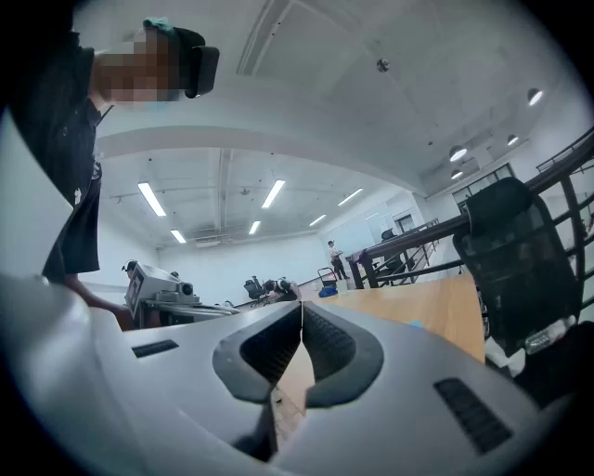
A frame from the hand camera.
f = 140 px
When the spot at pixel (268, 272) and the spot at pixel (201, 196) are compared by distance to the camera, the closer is the spot at pixel (201, 196).
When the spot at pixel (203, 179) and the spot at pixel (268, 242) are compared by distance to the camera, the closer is the spot at pixel (203, 179).
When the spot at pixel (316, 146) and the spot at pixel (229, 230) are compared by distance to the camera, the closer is the spot at pixel (316, 146).
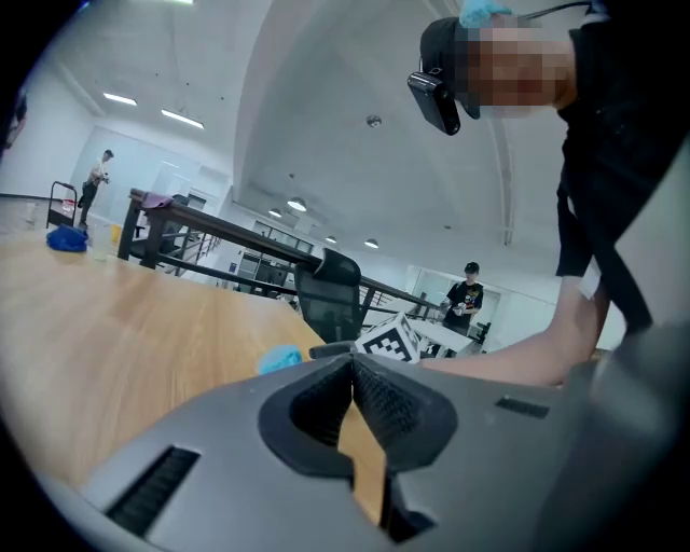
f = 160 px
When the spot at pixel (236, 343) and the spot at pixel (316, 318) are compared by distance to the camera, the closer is the spot at pixel (236, 343).
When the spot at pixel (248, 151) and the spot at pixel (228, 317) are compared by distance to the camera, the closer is the spot at pixel (228, 317).
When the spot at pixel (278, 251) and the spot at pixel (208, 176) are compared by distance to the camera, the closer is the spot at pixel (278, 251).
